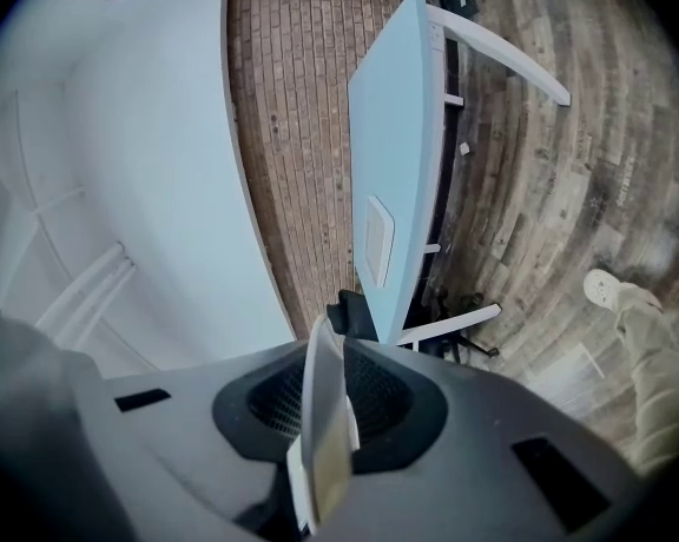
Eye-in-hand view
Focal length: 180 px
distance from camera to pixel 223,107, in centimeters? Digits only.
64.7
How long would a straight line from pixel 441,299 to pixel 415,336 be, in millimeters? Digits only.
907
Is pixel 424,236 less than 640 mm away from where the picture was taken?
yes
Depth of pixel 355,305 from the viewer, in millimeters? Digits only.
1505
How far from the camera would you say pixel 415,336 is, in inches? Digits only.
34.1
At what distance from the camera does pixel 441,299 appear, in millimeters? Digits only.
1568
